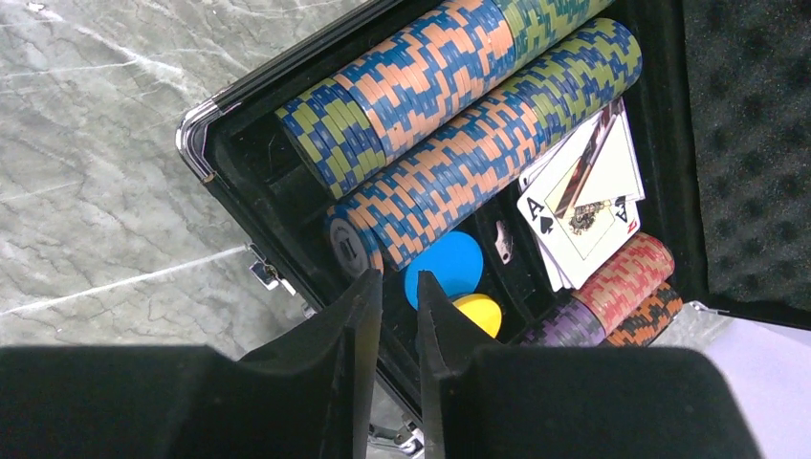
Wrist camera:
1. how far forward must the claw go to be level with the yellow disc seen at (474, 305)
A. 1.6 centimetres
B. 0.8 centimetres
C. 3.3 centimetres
C
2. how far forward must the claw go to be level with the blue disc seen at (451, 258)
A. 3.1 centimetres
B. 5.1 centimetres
B
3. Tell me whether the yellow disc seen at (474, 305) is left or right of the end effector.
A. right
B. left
A
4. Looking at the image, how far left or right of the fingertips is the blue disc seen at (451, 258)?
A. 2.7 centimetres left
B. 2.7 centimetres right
B
